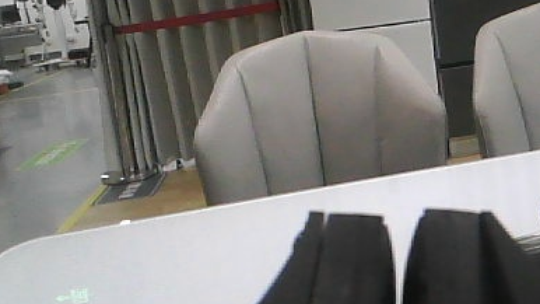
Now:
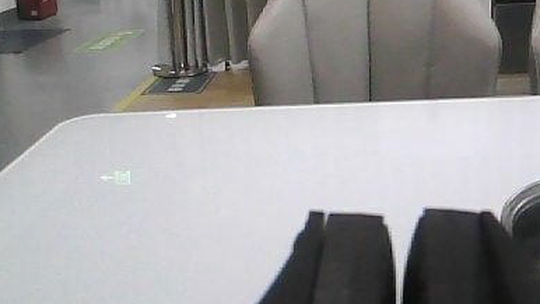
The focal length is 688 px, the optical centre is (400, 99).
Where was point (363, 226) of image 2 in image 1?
on the gripper
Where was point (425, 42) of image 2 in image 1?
[372, 118]
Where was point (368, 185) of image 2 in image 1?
hidden
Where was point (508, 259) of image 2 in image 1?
on the gripper
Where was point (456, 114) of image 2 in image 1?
[407, 187]
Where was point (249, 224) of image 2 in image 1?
out of view
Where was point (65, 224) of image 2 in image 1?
out of view
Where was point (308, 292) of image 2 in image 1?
on the gripper
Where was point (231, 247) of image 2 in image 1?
out of view
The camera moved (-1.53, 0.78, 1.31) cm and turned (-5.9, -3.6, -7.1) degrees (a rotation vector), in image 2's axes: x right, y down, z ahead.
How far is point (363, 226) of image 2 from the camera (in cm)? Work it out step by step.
Match in image 1: it moves with the camera, so can't triangulate
Depth by eye ≈ 11.6 cm
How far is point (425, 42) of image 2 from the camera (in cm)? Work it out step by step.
Match in image 1: (372, 118)
Lens distortion: small
Corrected for the turn = (372, 118) rotated by (5.9, 3.6, 7.1) degrees = (417, 46)
Parallax in x = 417 − 425 = -8 px, too small to triangulate
Depth by eye ≈ 134.1 cm
